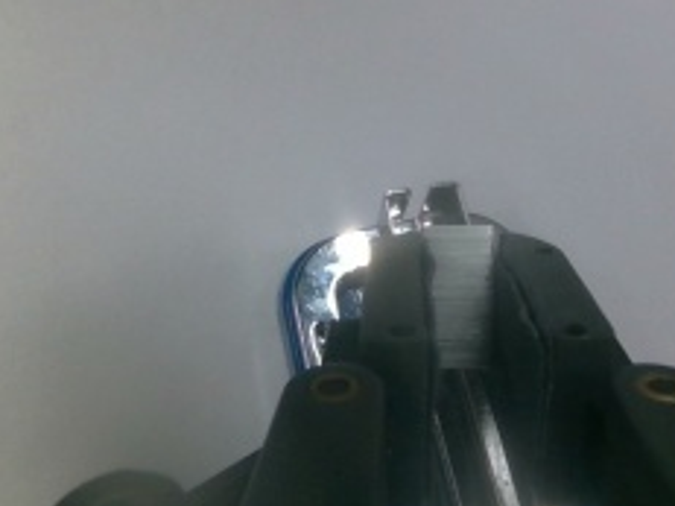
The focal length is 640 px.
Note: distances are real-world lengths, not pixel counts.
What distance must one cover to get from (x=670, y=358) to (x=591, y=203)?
0.144 ft

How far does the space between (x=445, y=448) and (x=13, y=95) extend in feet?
0.480

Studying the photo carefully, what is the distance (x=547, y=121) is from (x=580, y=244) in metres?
0.037

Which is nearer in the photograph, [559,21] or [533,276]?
[533,276]

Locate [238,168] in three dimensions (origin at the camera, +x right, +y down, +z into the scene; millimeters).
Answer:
(-25, -22, 165)

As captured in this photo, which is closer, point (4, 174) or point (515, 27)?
point (4, 174)

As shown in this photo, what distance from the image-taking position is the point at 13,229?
158 millimetres

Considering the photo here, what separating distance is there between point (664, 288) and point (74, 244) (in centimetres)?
14.5

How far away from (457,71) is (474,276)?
100 mm

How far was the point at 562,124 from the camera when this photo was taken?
0.172 m

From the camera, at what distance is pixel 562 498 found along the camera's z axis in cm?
7.3

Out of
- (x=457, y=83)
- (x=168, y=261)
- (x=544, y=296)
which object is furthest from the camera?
(x=457, y=83)

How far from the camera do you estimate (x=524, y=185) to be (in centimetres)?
16.4

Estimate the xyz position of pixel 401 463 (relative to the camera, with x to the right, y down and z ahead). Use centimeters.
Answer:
(0.8, 2.4, 7.3)

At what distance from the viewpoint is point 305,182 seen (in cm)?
16.4

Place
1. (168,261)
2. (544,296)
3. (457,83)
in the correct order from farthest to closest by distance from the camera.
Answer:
(457,83) > (168,261) > (544,296)

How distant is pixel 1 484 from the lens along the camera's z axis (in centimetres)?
13.7

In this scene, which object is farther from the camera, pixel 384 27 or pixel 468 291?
pixel 384 27

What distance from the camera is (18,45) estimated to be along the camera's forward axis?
179 mm

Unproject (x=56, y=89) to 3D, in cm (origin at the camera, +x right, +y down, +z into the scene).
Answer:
(-7.3, -4.3, 17.4)

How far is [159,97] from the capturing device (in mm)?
173

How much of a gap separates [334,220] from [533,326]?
88 mm

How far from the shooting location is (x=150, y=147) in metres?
0.167
